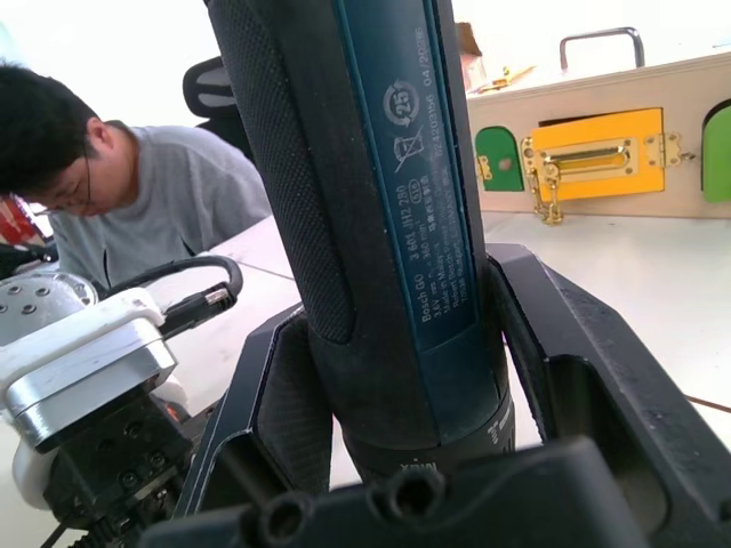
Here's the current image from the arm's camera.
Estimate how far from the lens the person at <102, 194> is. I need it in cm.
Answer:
82.5cm
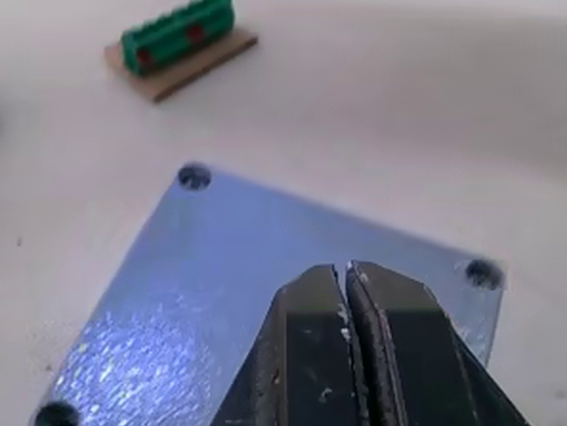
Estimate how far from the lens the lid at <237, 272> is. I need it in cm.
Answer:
15.3cm
